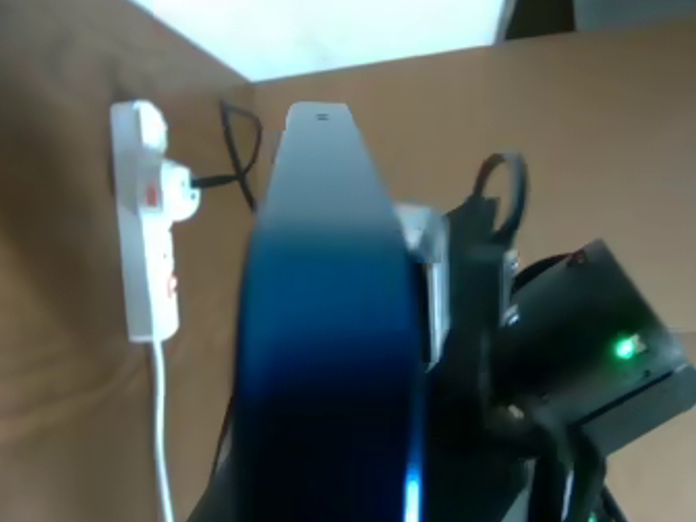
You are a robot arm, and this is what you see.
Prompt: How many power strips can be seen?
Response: There is one power strip.

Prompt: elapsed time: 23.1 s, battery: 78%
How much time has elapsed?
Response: 23.1 s

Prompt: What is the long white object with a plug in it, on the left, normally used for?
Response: It is used to supply mains power to several electrical devices from one outlet.

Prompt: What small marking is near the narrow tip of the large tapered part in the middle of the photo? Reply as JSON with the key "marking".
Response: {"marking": "two short parallel lines"}

Prompt: Distance from camera: which is greater, the spot at pixel x=336, y=25 or the spot at pixel x=148, y=245? Reply in plain English.
Response: The spot at pixel x=336, y=25 is more distant.

Prompt: Which object, the strip at pixel x=150, y=249 or the spot at pixel x=487, y=106, has more distance to the camera? Reply in plain English.
Response: It's the spot at pixel x=487, y=106.

